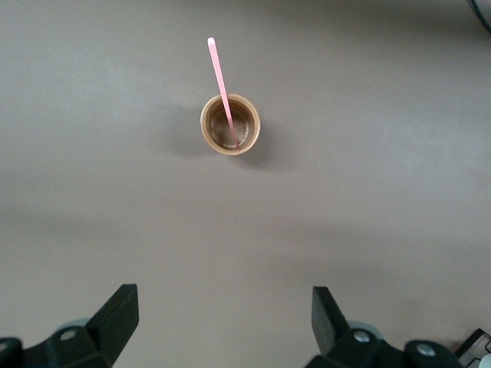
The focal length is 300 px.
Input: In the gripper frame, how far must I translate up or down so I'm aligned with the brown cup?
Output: 4.8in up
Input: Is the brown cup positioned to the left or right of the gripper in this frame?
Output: left
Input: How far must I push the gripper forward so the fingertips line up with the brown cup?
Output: 14.1in
